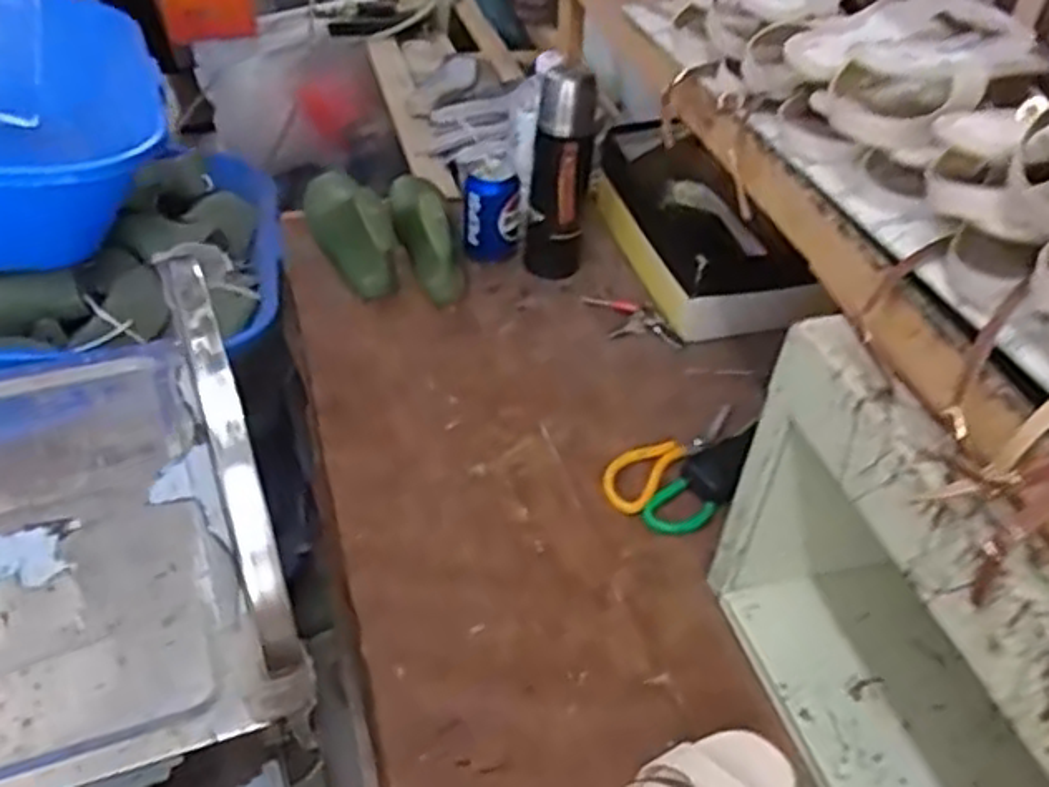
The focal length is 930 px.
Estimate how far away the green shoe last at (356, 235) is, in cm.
111.8
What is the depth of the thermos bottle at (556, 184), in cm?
107.0
